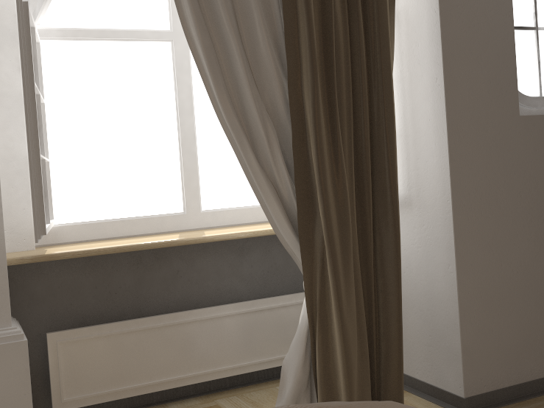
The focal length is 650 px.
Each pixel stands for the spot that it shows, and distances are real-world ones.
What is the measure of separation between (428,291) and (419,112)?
0.80 meters

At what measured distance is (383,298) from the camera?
2762mm

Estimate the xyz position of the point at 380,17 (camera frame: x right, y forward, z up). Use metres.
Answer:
(0.45, 2.71, 0.77)

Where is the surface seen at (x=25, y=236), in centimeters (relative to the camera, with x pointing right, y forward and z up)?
(-110, 288, -14)

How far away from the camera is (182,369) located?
122 inches

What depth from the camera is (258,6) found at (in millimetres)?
2546

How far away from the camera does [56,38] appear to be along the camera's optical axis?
3037mm

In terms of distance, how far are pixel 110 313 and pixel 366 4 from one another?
181 cm

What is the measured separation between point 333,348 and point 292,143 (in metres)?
0.83

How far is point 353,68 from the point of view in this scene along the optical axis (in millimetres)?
2728

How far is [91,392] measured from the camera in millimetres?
2916

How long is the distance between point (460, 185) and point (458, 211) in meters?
0.11

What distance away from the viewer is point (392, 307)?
8.99ft

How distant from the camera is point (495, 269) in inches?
114

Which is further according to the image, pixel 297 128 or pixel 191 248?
pixel 191 248

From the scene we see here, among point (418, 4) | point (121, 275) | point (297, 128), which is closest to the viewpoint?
point (297, 128)

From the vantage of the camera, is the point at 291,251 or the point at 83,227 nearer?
the point at 291,251

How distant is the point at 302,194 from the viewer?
8.53ft

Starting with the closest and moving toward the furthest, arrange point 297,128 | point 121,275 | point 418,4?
point 297,128
point 418,4
point 121,275

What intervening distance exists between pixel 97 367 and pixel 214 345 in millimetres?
566

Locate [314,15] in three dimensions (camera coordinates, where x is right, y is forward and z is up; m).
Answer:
(0.17, 2.60, 0.76)

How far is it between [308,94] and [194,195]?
1.04 metres

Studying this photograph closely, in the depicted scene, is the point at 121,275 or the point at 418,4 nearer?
the point at 418,4
